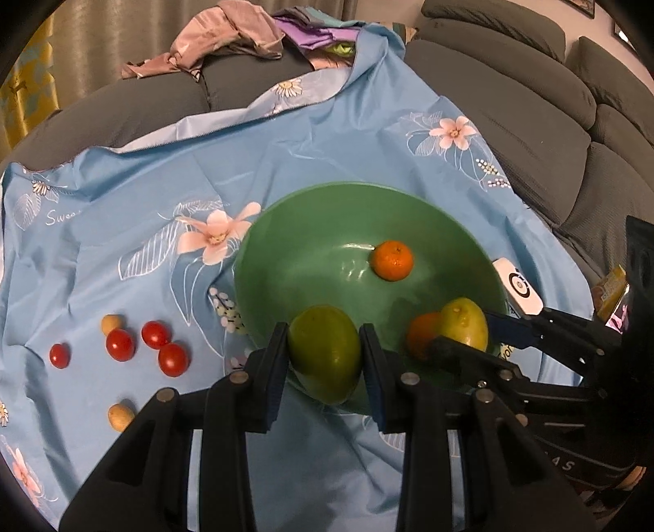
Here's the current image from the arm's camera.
Q1. Give me the depth of the point at (177, 289). Give it in millimeters. Roughly is fine.
A1. 212 mm

Q2. For the log: distance between the point at (326, 330) and the point at (177, 289)? Give it in millimeters. Roughly is fine.
A2. 184 mm

Q3. Range to the point at (292, 348)? Give it in millimeters. Roughly is fine.
A3. 102 mm

Q4. Find the distance between the point at (413, 317) and the camera. Give it in millimeters. Roughly is fine.
A4. 234 mm

Q5. What's the camera's distance to the point at (496, 243)? Give it in millimeters. Roughly is fine.
A5. 339 mm

Q6. Please tell me the depth of the point at (326, 330) as seen from the camera. Give it in millimeters. Roughly is fine.
A6. 99 mm

